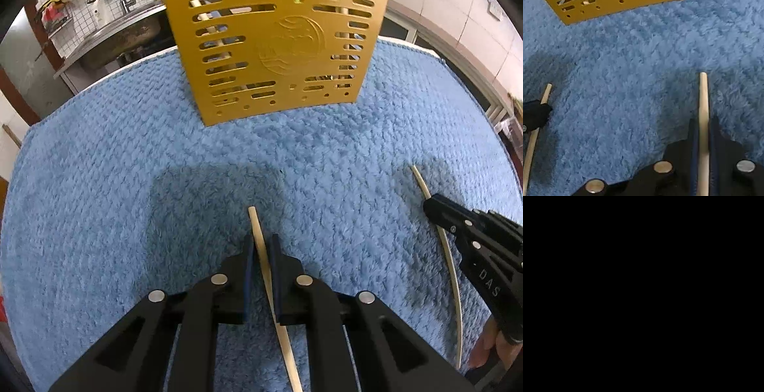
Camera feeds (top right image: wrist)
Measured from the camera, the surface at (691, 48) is 15.4 centimeters away.
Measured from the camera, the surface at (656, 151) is 13.2 centimeters away.
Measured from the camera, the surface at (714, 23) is 15.6 centimeters away.
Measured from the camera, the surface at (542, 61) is 23.5 centimeters away.
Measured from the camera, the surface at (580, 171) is 15.0 centimeters away.
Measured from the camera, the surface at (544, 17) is 29.6 centimeters away.
